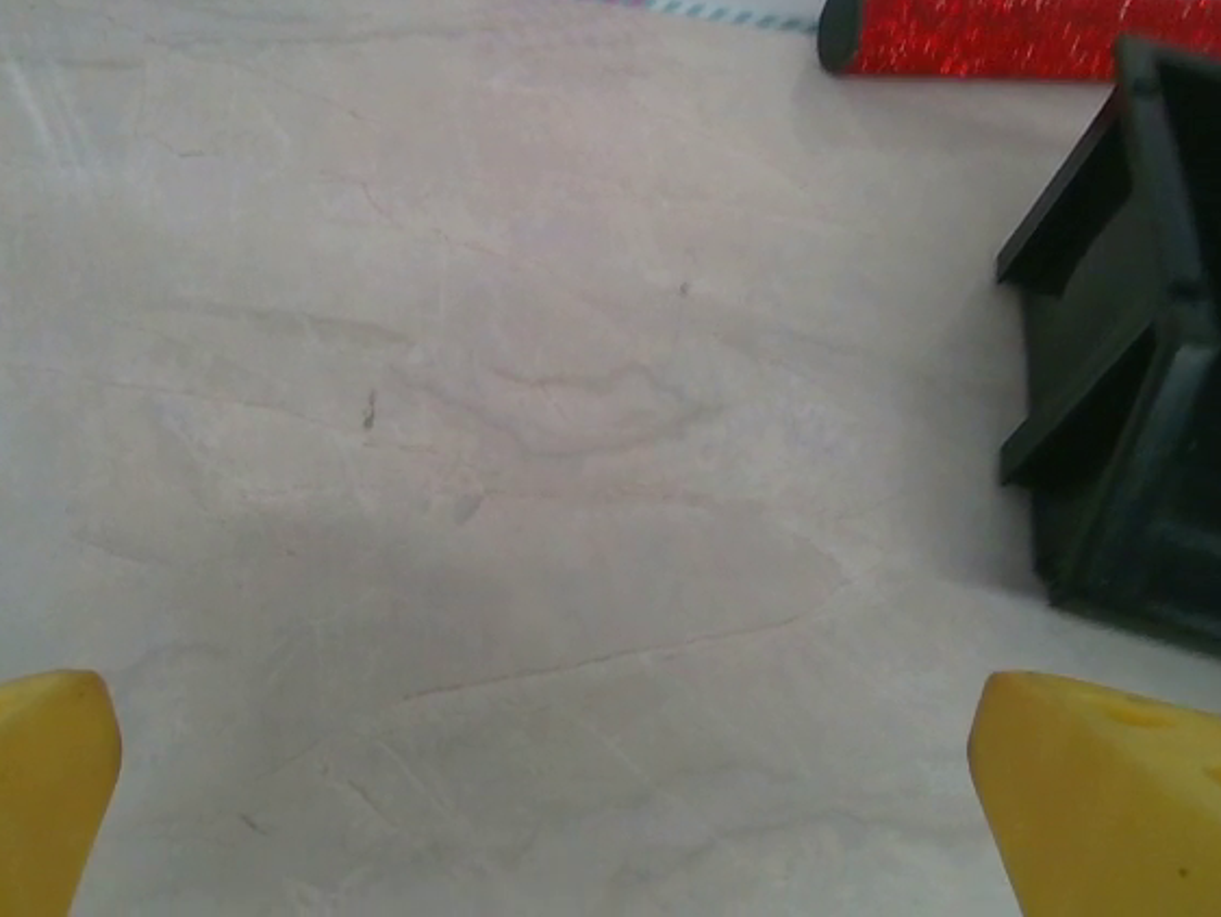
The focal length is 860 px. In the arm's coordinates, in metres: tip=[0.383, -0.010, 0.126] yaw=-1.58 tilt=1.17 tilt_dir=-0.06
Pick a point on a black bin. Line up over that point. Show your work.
Black bin: at (1137, 372)
Going straight down, the gripper lands at: (480, 908)
Offset right in the picture ≈ 0.147 m
Offset up in the picture ≈ 0.101 m
Picture right, in the arm's axes = (cos(yaw), sin(yaw)) = (cos(-1.58), sin(-1.58)) = (-0.009, -1.000)
Picture up, in the arm's axes = (-sin(yaw), cos(yaw)) = (1.000, -0.009)
Move = offset right × picture right + offset up × picture up = 0.147 × (-0.009, -1.000) + 0.101 × (1.000, -0.009) = (0.100, -0.148) m
New position = tip + move = (0.383, -0.010) + (0.100, -0.148) = (0.483, -0.158) m
Length of the move = √(0.100² + (-0.148)²) = 0.179 m
Lined up already (within 0.02 m)? 0.179 ≥ 0.02, so no
